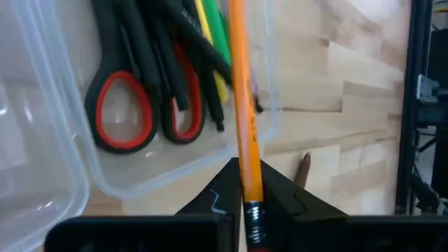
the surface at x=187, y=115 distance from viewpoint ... 160mm.
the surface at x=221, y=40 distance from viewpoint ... 163mm.
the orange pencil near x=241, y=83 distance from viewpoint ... 84mm.
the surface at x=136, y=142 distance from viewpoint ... 136mm.
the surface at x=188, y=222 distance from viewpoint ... 34mm.
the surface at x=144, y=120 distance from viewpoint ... 142mm.
